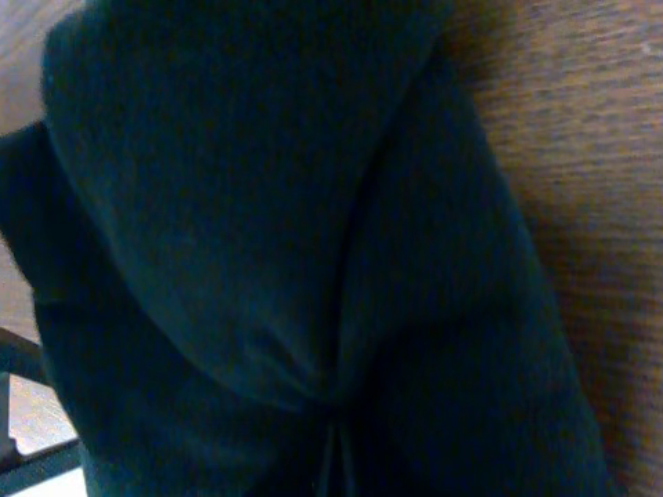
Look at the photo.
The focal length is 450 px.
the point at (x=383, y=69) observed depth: 0.087 m.
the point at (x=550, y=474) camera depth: 0.078 m.
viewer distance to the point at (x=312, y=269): 0.095 m.
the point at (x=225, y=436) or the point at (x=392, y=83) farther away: The point at (x=225, y=436).
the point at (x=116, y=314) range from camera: 0.128 m.
